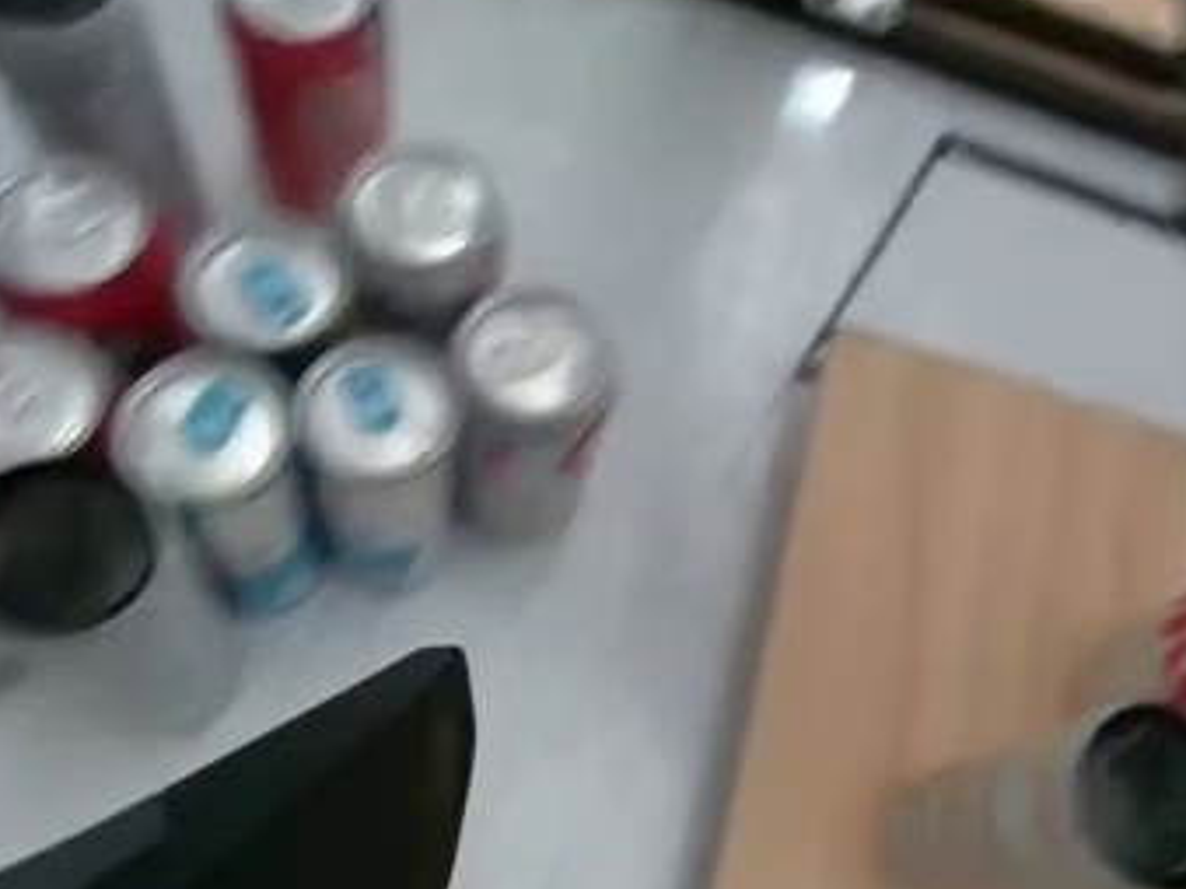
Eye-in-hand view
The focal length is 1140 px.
1. Counting the plain silver can at (530,351) and the red-sided can at (306,8), how many lie further right in the image than the red-sided can at (306,8): none or one?
one
2. If each object's y is its pixel distance from the top edge of the image, which is farther from zero, the plain silver can at (530,351) or the red-sided can at (306,8)?
the plain silver can
3. If I tell you to grab whichever is farther left in the image, which do you take, the plain silver can at (530,351) or the red-sided can at (306,8)?
the red-sided can
